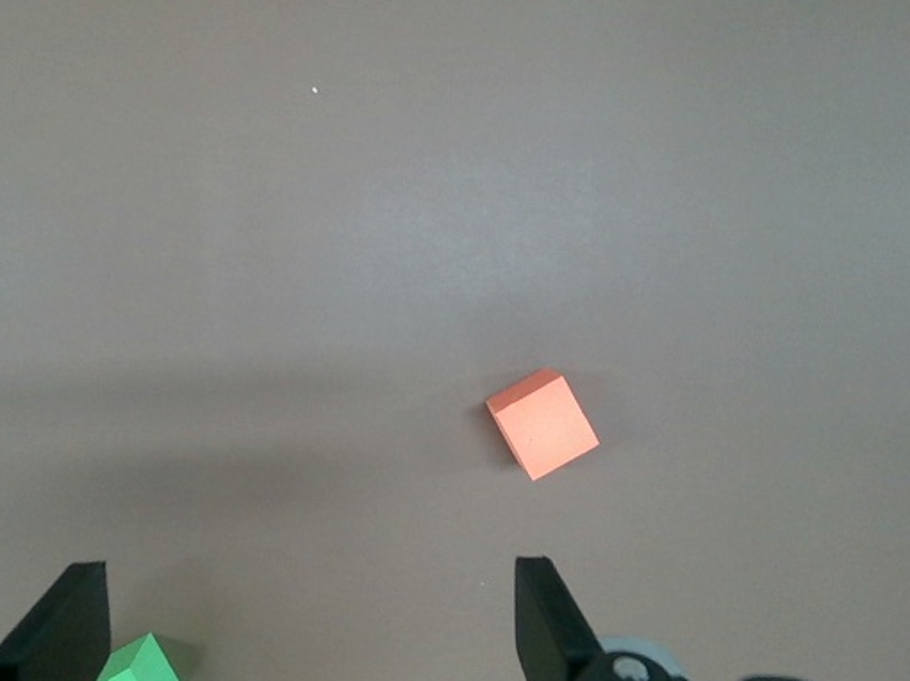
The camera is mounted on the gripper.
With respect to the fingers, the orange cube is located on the right.
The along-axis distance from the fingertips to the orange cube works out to 36.8 centimetres.
